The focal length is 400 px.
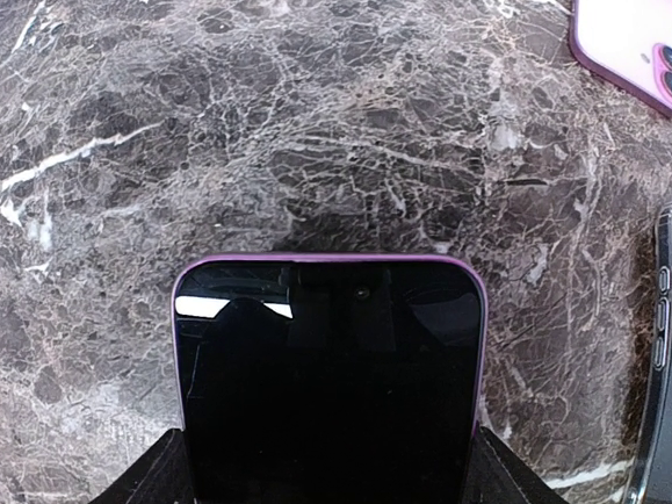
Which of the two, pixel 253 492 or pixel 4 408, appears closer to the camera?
pixel 253 492

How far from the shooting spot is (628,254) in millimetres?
132

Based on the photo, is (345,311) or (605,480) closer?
(345,311)

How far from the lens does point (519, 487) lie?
0.064 meters

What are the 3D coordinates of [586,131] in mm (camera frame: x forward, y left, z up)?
(140, -106, 50)

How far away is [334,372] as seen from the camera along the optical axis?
87mm

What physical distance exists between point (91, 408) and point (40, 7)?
0.227 m

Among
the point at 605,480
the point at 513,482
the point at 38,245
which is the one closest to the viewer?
the point at 513,482

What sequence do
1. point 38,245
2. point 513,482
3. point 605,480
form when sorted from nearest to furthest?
point 513,482 < point 605,480 < point 38,245

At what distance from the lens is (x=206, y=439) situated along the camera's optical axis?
0.287ft

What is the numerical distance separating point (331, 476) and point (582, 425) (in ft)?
0.337

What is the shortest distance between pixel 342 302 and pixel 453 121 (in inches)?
3.60

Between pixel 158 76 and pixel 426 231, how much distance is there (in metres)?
0.128

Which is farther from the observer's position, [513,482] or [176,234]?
[176,234]

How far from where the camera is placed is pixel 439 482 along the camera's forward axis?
0.286 ft

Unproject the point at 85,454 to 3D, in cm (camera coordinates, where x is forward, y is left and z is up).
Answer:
(12.6, 10.2, -8.3)

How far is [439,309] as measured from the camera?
0.287ft

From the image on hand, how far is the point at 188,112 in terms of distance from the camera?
0.145 metres

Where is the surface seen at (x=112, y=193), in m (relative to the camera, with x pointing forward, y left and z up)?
(0.141, 0.090, 0.024)

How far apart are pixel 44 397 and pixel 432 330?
0.158m

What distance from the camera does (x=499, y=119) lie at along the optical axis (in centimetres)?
14.1

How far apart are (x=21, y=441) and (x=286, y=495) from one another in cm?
13.8

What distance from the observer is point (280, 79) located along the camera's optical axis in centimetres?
14.5
